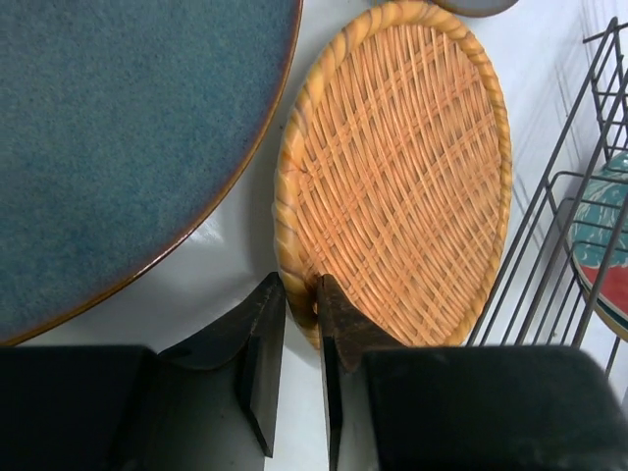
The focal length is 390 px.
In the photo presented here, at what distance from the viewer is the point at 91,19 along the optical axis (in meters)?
0.10

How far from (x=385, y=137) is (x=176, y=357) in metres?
0.14

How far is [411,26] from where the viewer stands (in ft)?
0.55

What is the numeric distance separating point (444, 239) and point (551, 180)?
186 millimetres

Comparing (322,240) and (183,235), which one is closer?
(183,235)

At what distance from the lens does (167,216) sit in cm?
10.2

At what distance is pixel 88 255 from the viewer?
9.3 centimetres

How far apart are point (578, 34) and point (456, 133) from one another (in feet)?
0.76

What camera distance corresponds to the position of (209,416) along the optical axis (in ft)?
0.20

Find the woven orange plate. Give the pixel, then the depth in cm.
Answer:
[402,177], 18.6 cm

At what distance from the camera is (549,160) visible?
0.32 m

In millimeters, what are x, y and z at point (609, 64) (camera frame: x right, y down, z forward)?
(298, -180, 387)

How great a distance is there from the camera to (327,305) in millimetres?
112

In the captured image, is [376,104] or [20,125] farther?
[376,104]

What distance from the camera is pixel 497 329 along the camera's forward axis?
0.30 m

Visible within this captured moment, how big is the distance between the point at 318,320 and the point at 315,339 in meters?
0.02

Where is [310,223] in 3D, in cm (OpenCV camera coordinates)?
(-0.2, -0.7, 15.0)

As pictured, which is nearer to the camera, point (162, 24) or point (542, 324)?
point (162, 24)
